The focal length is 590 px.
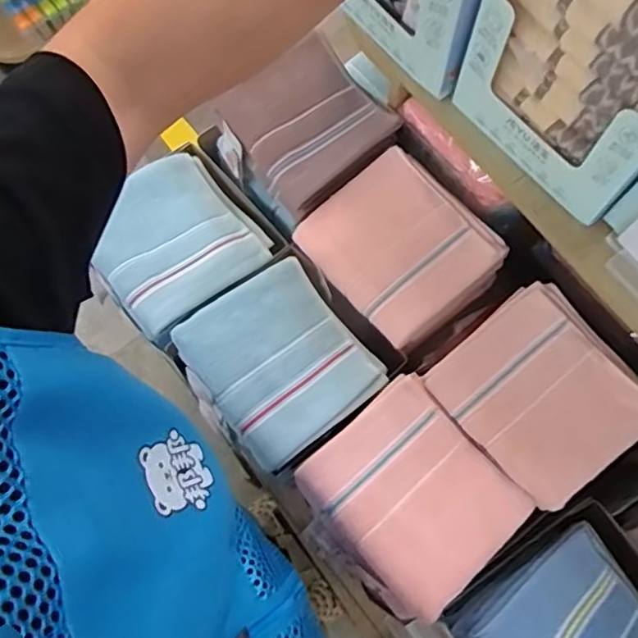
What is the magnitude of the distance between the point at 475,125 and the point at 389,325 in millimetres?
235

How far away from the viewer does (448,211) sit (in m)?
0.664

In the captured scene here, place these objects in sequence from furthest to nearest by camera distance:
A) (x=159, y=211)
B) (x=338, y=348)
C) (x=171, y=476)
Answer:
(x=159, y=211), (x=338, y=348), (x=171, y=476)

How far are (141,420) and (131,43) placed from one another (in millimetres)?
212

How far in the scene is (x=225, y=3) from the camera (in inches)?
11.92

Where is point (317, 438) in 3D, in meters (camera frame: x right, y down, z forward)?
(-0.001, 0.123, 0.607)

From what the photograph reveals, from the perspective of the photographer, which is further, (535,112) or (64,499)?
(535,112)

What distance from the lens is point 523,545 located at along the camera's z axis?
632mm

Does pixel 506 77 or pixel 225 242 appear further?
pixel 225 242

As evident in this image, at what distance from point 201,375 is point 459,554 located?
0.307m

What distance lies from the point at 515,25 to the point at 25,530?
0.528 metres

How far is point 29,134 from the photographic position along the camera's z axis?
27.1cm

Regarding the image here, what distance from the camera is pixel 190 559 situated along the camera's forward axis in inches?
13.70

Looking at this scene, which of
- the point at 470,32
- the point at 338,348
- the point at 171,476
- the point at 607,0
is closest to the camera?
the point at 171,476

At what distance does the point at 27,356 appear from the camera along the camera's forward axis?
0.278 m

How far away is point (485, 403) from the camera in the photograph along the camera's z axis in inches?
23.75

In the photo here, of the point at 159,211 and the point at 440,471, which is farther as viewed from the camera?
the point at 159,211

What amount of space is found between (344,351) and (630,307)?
0.295 metres

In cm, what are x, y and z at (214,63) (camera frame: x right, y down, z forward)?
(-5.7, -14.0, 32.1)

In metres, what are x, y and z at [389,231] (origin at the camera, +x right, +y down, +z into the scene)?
(0.081, -0.101, 0.678)

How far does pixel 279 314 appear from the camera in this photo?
65.2cm

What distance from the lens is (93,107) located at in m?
0.291

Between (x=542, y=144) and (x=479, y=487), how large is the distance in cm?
34.4
